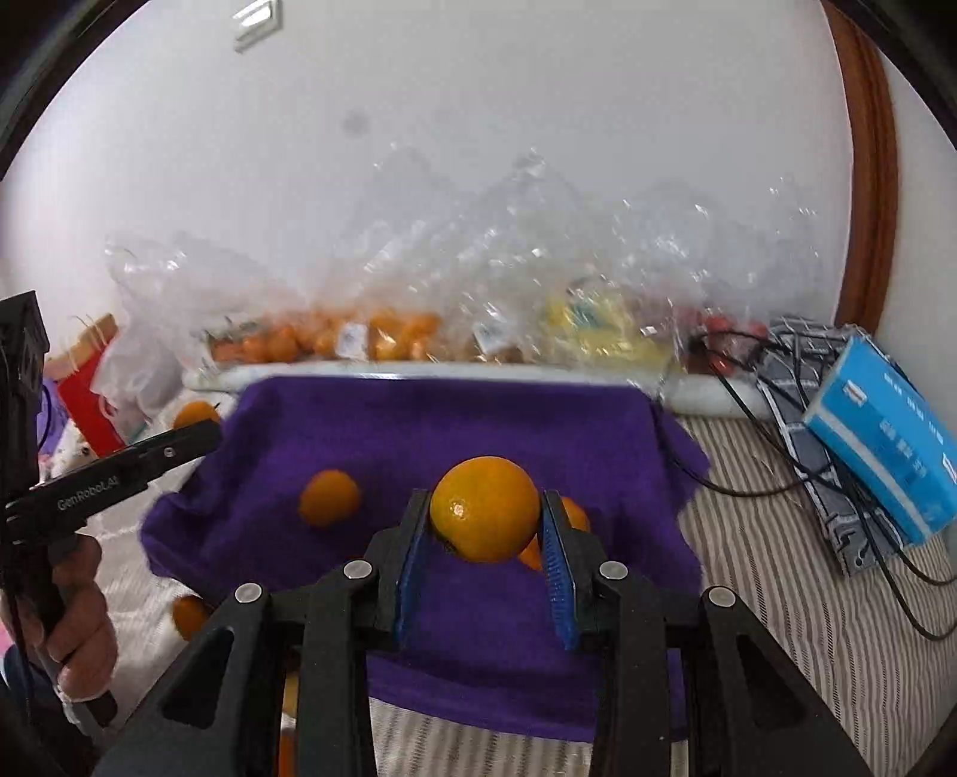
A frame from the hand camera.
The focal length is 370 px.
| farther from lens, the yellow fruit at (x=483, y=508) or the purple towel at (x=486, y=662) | The purple towel. |
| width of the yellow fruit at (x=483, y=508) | 33 mm. |
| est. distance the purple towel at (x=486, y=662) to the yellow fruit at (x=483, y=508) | 101 mm. |
